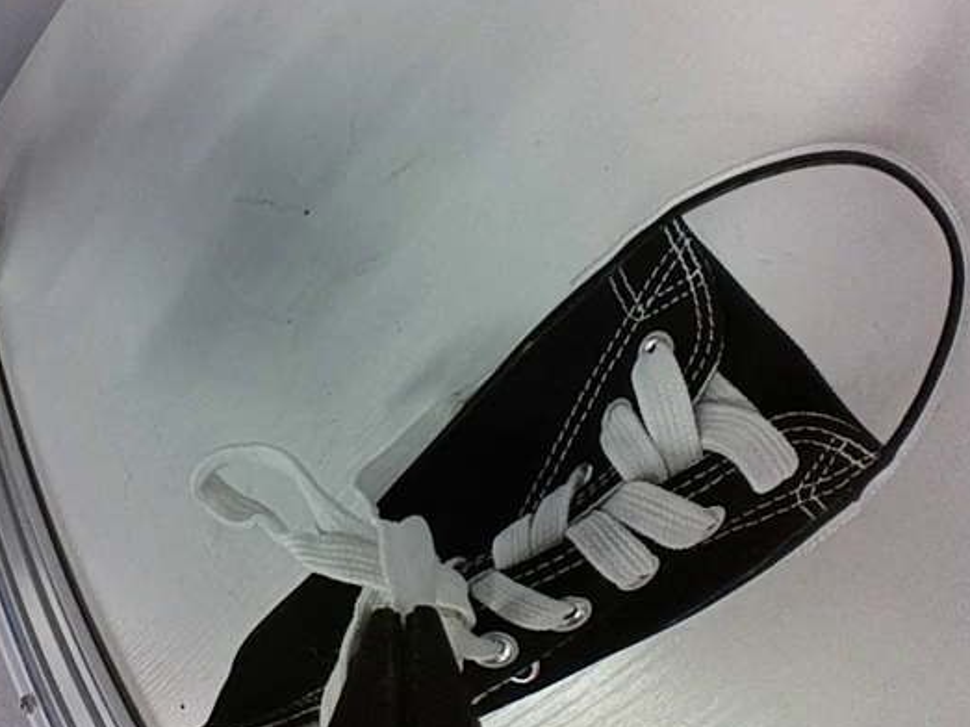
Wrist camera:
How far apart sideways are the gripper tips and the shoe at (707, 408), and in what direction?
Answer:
Right 5.8 cm
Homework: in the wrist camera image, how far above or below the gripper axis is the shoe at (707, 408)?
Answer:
Up 1.7 cm
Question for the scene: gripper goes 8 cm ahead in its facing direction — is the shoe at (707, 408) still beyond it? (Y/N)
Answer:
N
